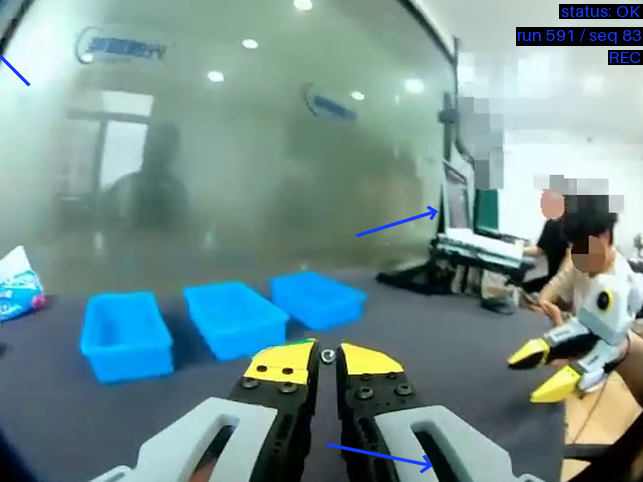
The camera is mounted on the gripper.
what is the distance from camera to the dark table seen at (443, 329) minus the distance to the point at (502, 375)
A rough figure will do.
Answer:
0.17 m
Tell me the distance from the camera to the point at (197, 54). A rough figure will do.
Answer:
0.40 m
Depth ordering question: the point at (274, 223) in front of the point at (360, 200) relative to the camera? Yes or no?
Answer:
yes
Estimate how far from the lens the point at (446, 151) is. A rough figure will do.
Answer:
0.83 m
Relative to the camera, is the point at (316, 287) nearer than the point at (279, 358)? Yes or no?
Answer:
no
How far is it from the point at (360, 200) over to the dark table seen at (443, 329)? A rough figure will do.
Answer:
0.53 m
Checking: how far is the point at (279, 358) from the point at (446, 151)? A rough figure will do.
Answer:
0.98 m
